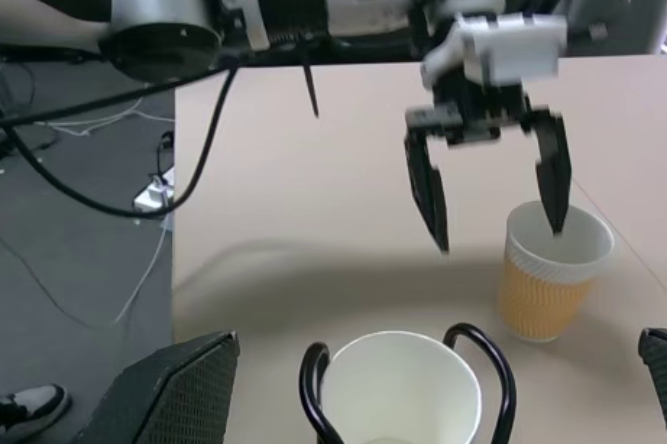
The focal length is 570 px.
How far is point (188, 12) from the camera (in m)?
0.32
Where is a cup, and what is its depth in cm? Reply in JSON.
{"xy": [550, 271], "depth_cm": 36.8}
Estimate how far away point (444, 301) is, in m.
0.44
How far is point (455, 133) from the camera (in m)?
0.36
